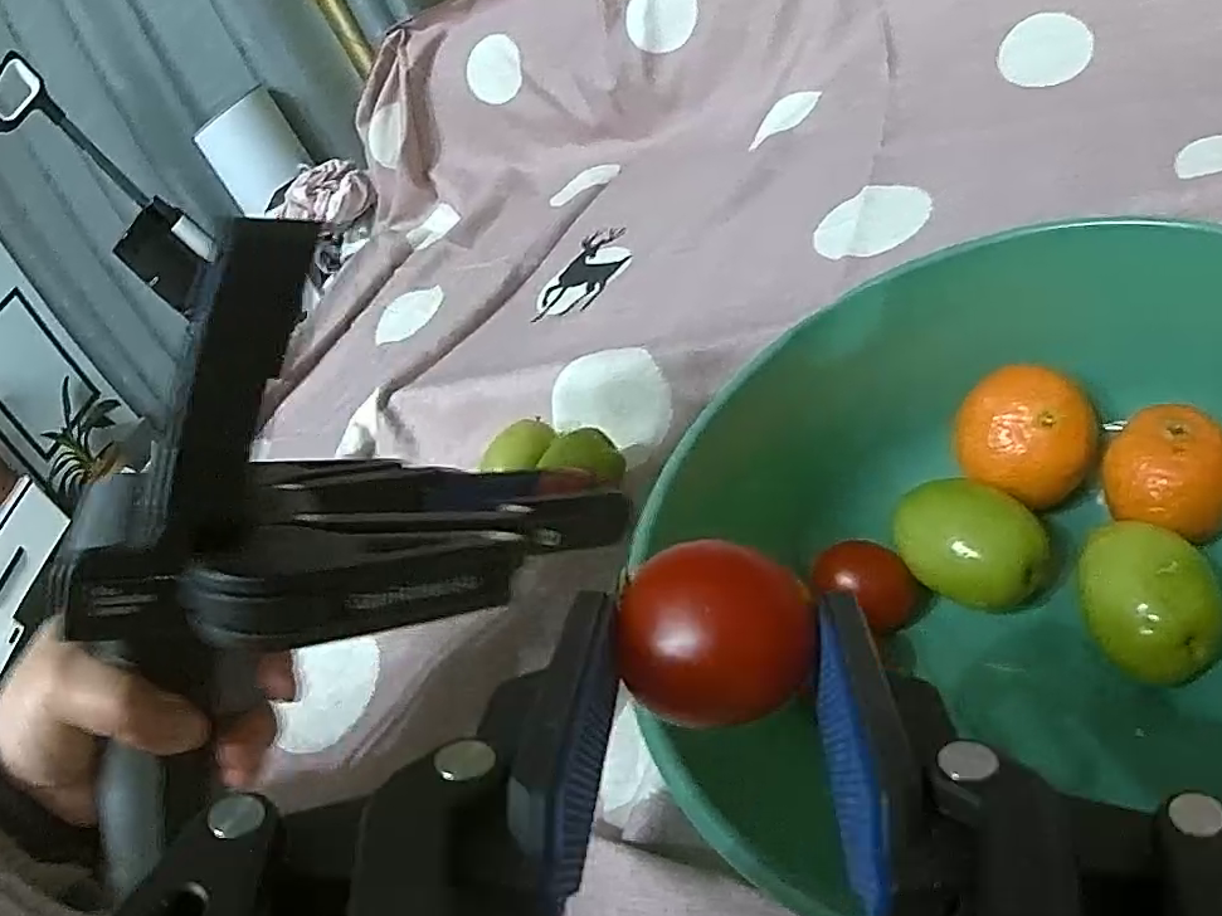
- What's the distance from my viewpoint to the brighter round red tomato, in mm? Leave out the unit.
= 101
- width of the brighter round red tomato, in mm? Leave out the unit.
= 29
